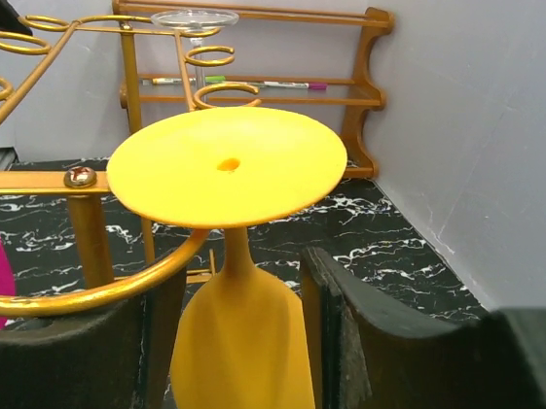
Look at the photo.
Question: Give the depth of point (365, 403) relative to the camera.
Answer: 73 mm

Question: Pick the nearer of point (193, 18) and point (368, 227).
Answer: point (193, 18)

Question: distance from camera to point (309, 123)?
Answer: 137 mm

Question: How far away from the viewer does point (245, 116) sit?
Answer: 145 mm

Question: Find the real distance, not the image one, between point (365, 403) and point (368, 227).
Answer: 596 mm

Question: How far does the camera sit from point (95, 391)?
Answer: 67 mm

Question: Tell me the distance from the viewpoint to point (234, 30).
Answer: 753 mm

